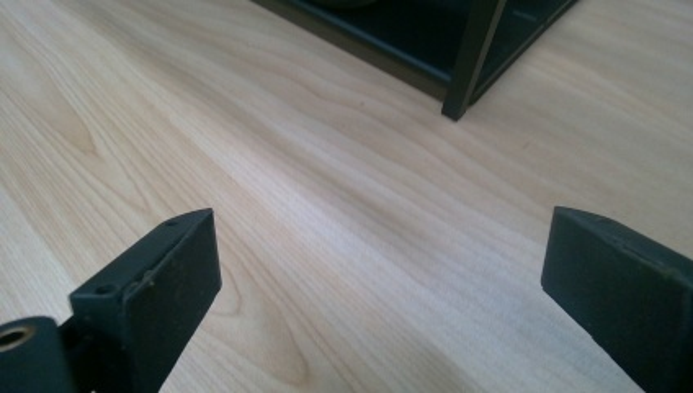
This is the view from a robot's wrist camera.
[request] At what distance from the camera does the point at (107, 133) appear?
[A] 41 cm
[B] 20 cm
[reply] B
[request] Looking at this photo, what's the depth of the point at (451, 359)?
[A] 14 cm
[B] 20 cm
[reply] A
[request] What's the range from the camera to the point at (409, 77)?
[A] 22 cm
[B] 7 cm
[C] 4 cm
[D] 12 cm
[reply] A
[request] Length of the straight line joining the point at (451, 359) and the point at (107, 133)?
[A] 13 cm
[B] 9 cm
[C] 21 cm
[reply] C
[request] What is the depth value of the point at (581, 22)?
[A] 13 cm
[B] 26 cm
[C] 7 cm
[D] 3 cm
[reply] B
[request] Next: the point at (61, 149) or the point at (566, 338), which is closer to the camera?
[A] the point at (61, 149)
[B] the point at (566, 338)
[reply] B
